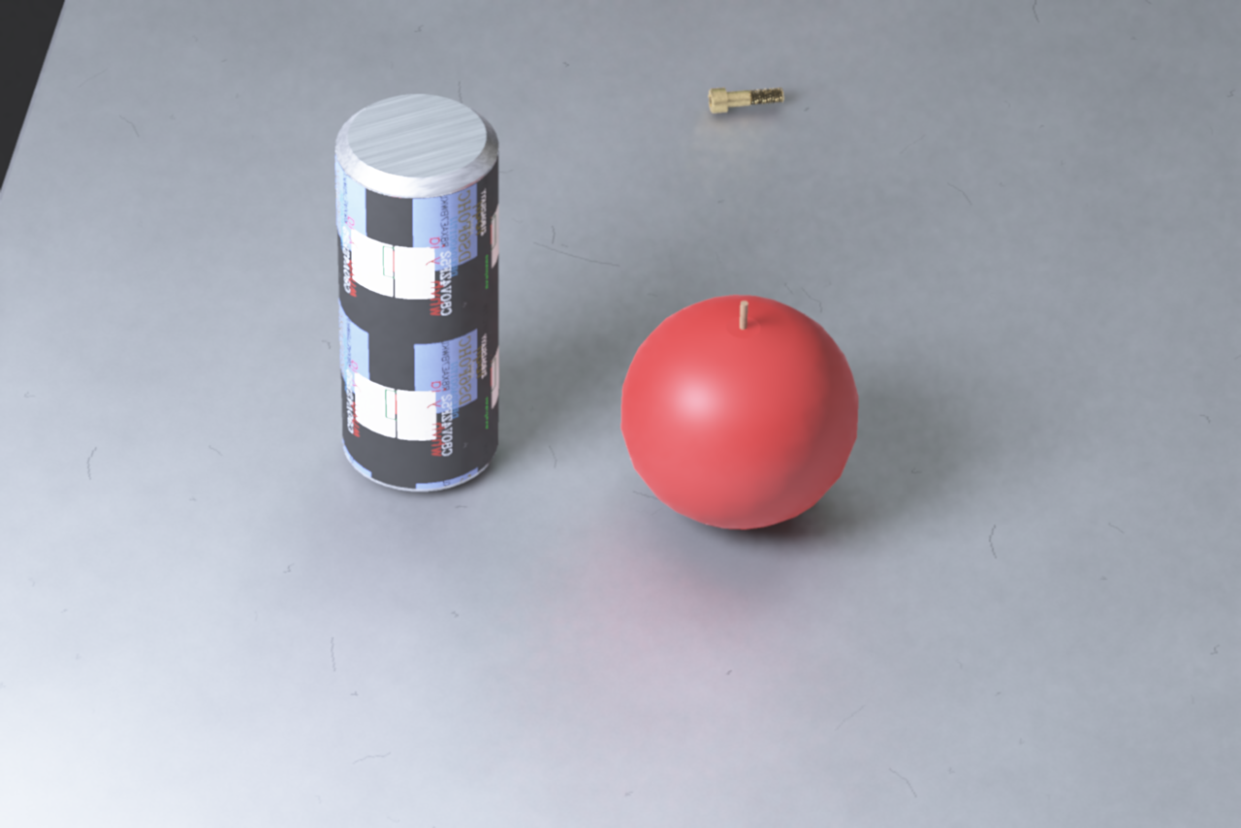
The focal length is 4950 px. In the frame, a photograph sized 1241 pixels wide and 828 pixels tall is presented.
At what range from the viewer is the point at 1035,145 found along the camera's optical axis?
1827mm

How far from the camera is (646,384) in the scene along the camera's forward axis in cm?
163.0

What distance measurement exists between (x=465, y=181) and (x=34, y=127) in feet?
0.947

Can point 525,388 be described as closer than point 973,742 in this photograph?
No

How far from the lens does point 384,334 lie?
162.7 centimetres

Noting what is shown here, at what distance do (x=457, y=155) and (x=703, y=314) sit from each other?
103 mm

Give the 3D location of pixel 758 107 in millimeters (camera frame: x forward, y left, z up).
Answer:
(1842, -51, 114)

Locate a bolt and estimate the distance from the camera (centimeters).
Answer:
(742, 98), 183.5 centimeters

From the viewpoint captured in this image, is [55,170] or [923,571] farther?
[55,170]

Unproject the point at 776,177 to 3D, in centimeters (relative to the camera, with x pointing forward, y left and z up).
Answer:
(181.0, -5.7, 8.6)

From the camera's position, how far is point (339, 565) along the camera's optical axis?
1645mm

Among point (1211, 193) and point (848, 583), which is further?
point (1211, 193)

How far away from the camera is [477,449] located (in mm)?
1668

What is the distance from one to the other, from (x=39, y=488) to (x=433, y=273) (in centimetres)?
16.6

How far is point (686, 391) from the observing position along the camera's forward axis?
1.618 metres

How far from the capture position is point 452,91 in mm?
1846

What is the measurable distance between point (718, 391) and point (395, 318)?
109 mm

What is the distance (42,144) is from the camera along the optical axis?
5.962ft
